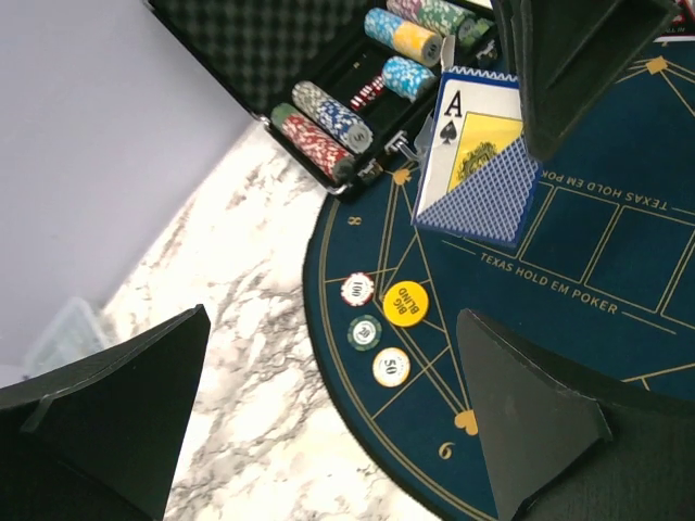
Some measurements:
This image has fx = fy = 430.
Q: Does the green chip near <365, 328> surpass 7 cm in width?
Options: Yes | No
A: No
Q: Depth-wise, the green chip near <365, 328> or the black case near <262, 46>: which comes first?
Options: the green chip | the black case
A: the green chip
